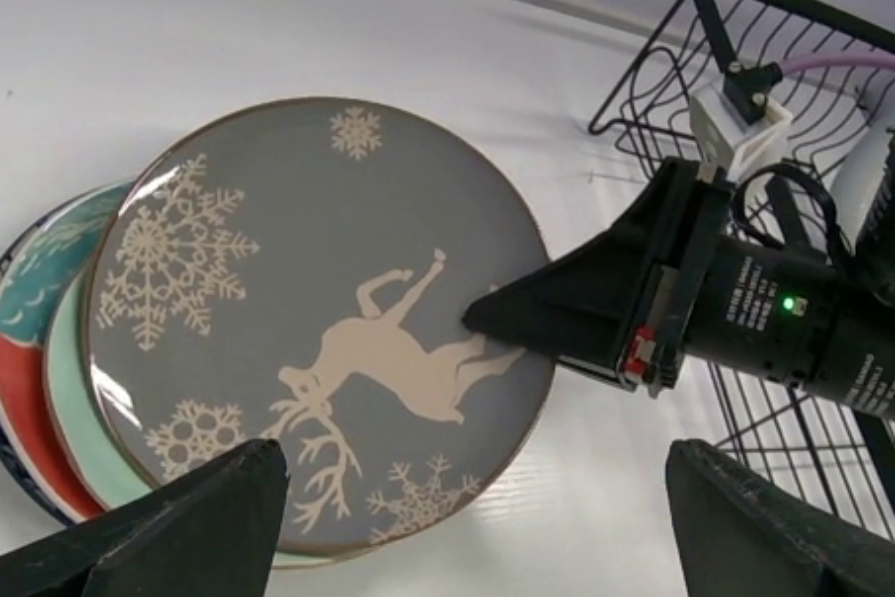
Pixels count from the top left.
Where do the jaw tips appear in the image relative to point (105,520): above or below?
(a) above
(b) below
(a) above
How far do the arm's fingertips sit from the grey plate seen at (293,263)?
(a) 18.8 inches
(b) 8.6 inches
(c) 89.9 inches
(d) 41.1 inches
(b) 8.6 inches
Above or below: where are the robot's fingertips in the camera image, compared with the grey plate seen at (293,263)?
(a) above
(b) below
(b) below
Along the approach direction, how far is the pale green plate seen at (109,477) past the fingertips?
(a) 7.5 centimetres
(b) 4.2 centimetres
(a) 7.5 centimetres
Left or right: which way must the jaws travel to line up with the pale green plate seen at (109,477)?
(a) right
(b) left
(b) left
